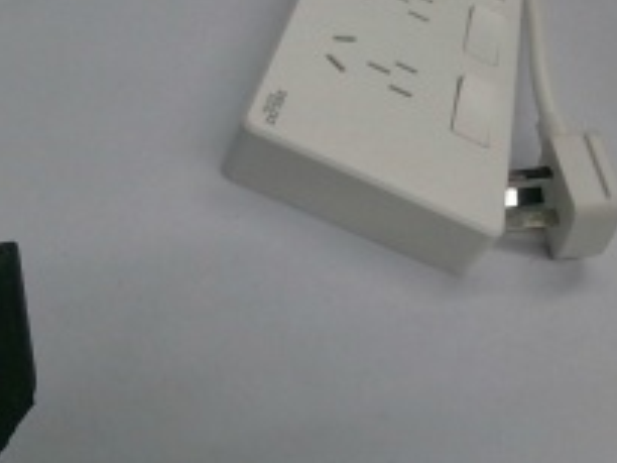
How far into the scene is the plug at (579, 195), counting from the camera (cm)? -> Approximately 21.1 centimetres.
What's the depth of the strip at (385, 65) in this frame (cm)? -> Approximately 22.6 centimetres.
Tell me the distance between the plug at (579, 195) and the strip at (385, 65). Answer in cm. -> Approximately 7.7 centimetres.
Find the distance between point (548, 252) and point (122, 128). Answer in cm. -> Approximately 15.2 centimetres.
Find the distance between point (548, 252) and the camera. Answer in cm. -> Approximately 23.5 centimetres.
